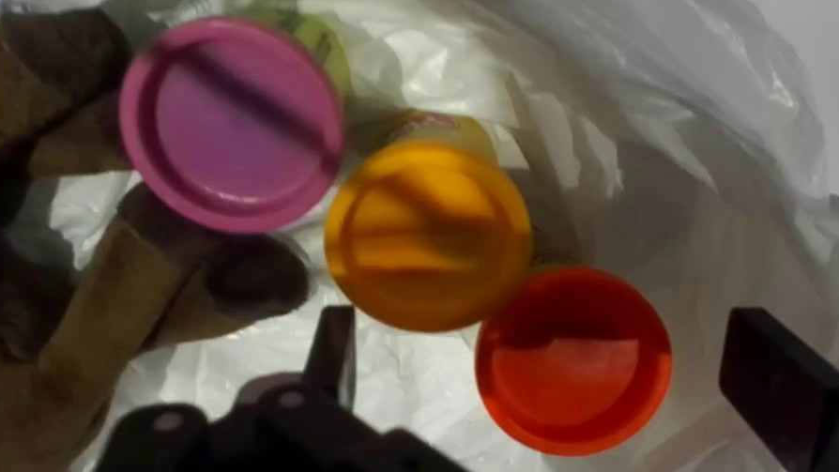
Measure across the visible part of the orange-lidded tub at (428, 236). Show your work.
Actual span ≈ 5.0 cm
Edges: (363, 161), (503, 298)
Span in the image = √((503 − 363)² + (298 − 161)²) = 196 px
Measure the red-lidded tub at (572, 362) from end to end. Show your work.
Actual span ≈ 5.2 cm
Edges: (504, 432), (643, 296)
Span in the image = √((643 − 504)² + (432 − 296)²) = 194 px
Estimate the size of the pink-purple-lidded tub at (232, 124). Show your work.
Actual span ≈ 5.1 cm
Edges: (121, 90), (340, 160)
Span in the image = √((340 − 121)² + (160 − 90)²) = 230 px
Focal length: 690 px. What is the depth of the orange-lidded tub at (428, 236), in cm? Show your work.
Depth = focal length × actual span / span in the image = 690 × 5.0 / 196 = 17.6 cm
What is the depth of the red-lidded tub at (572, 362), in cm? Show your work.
Depth = focal length × actual span / span in the image = 690 × 5.2 / 194 = 18.5 cm
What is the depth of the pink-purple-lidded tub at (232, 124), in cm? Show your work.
Depth = focal length × actual span / span in the image = 690 × 5.1 / 230 = 15.3 cm
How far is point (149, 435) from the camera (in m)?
0.103
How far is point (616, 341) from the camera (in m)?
0.183
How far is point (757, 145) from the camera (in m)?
0.147
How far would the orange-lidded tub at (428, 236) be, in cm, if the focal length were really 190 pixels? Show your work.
Depth = focal length × actual span / span in the image = 190 × 5.0 / 196 = 4.8 cm
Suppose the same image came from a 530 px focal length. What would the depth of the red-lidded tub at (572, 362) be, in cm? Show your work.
Depth = focal length × actual span / span in the image = 530 × 5.2 / 194 = 14.2 cm
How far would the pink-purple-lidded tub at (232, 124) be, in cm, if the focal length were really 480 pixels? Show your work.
Depth = focal length × actual span / span in the image = 480 × 5.1 / 230 = 10.6 cm
